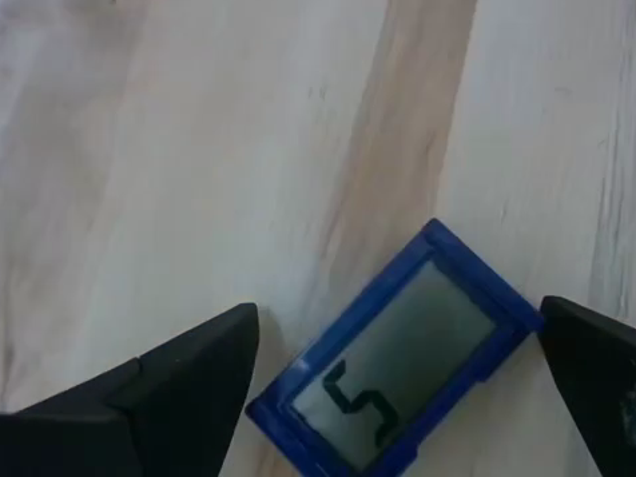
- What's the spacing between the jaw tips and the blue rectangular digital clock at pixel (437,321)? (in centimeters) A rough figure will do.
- 1 cm.
